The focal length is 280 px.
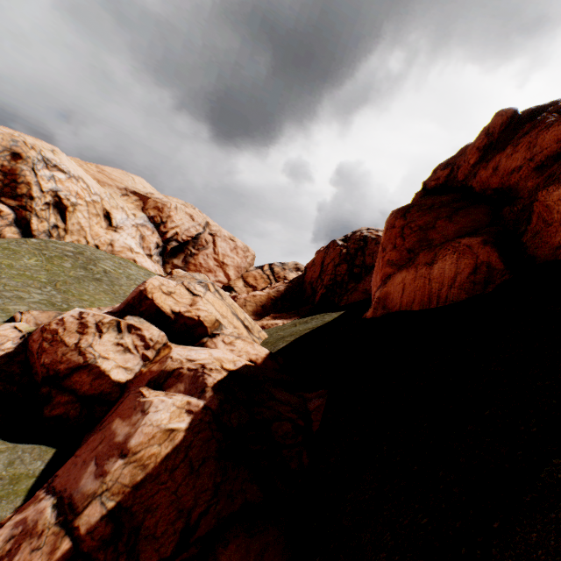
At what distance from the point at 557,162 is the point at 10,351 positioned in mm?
23156

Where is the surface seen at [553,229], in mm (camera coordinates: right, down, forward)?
(8761, -1645, 9000)

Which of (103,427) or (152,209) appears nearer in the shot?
(103,427)

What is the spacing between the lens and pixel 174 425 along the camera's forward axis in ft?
25.8

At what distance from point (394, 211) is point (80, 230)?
41.3m

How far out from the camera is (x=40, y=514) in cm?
650

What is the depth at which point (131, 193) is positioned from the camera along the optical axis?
54969 mm

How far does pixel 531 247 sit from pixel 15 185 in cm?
4537

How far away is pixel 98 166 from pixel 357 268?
57.4m

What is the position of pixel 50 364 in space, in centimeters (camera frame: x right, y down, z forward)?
(-973, 354, 1187)

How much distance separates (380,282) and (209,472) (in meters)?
12.7

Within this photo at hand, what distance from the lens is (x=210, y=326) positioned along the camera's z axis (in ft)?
55.4

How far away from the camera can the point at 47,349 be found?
1225 centimetres

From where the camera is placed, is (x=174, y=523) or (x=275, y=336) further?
(x=275, y=336)

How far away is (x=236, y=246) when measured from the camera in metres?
67.3

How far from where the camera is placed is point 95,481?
6.80m

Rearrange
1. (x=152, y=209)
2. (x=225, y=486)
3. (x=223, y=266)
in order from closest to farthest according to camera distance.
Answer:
(x=225, y=486) → (x=152, y=209) → (x=223, y=266)

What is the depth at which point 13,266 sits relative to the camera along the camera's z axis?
23859mm

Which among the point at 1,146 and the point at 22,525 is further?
the point at 1,146

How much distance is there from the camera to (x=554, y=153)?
9812 mm

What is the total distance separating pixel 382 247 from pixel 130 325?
1404 centimetres

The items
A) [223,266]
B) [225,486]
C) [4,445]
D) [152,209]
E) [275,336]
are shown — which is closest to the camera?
[225,486]

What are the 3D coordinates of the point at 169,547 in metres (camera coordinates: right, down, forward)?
(-2.36, 5.69, 5.98)
